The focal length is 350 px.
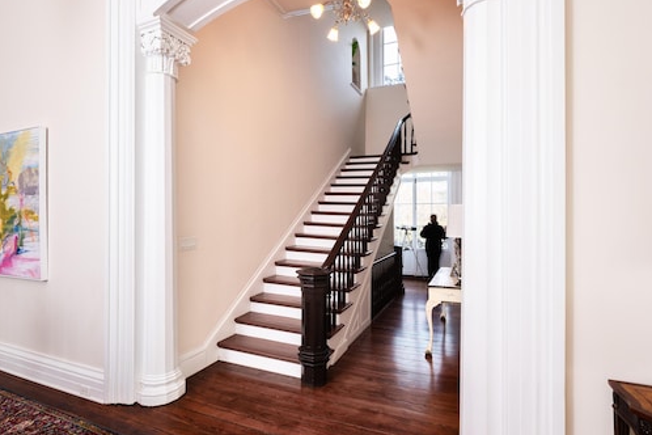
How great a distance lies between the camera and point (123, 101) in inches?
107

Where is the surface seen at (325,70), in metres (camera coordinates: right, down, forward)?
(0.00, -2.82, 6.69)

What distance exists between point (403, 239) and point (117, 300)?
287 inches

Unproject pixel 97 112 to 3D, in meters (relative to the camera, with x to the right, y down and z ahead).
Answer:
(-1.85, -0.85, 2.86)

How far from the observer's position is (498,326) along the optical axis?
1.67m

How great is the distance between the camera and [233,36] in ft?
13.2

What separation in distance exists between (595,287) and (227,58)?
3.90 meters

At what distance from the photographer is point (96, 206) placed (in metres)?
2.85

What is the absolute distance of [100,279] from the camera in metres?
2.85

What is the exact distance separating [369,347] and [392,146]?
357 centimetres

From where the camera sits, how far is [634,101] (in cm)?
150

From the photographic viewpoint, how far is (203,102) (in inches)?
139

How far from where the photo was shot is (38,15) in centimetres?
326

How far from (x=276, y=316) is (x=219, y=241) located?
1095 mm

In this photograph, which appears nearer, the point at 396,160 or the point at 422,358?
the point at 422,358

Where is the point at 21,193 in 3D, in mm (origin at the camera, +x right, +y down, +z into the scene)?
(-2821, -222, 3272)

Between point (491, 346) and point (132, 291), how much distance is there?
99.3 inches

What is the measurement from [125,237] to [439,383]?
2.89 meters

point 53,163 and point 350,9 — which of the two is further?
point 350,9

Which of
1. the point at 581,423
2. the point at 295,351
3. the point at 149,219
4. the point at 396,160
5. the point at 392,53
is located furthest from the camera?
the point at 392,53

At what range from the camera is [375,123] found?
901cm

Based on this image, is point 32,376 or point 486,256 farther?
point 32,376

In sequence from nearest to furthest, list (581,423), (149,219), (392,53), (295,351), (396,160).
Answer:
1. (581,423)
2. (149,219)
3. (295,351)
4. (396,160)
5. (392,53)
